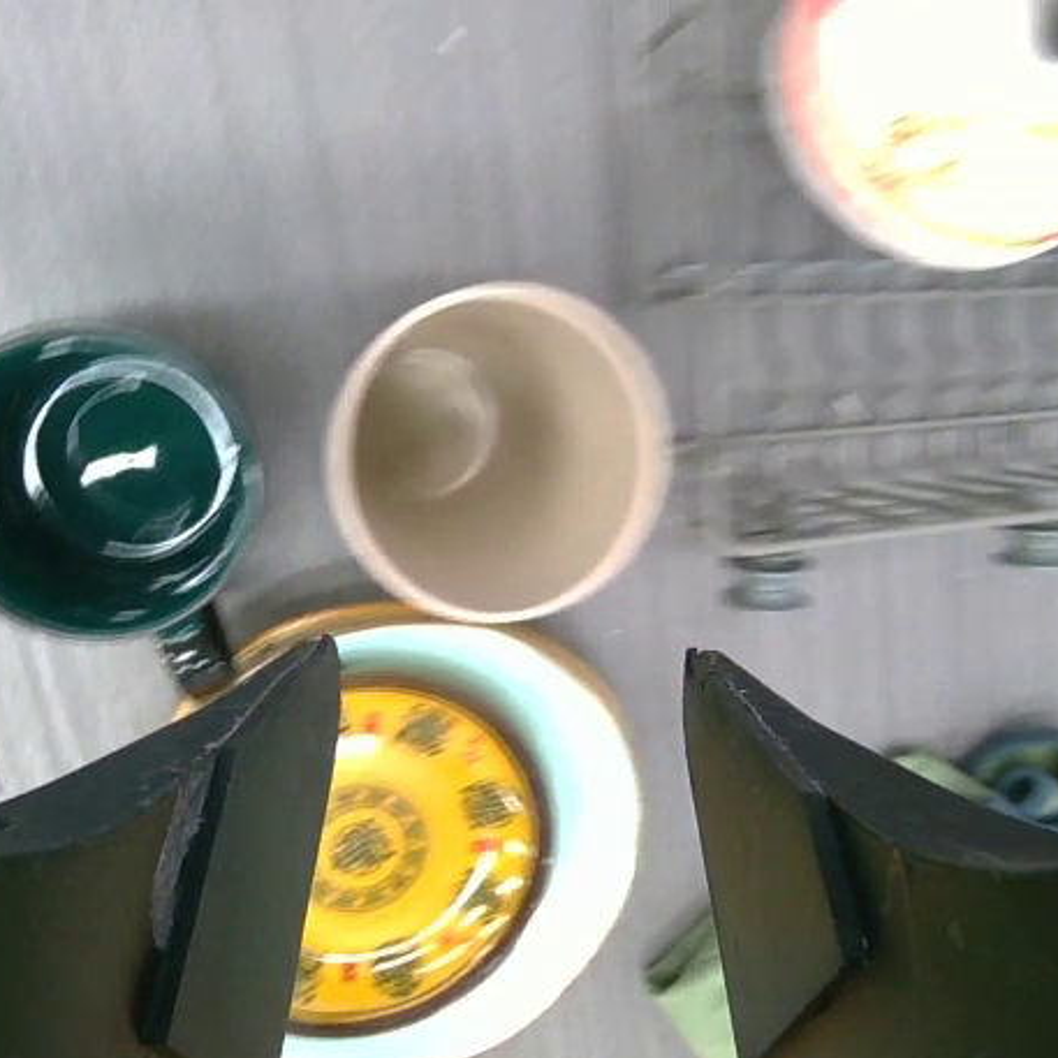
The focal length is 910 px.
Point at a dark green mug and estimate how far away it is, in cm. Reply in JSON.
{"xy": [89, 473], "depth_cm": 31.6}
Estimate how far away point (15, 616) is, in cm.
25.0
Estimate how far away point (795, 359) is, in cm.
39.2
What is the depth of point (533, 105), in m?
0.341
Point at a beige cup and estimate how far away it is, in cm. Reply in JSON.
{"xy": [501, 434], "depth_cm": 36.1}
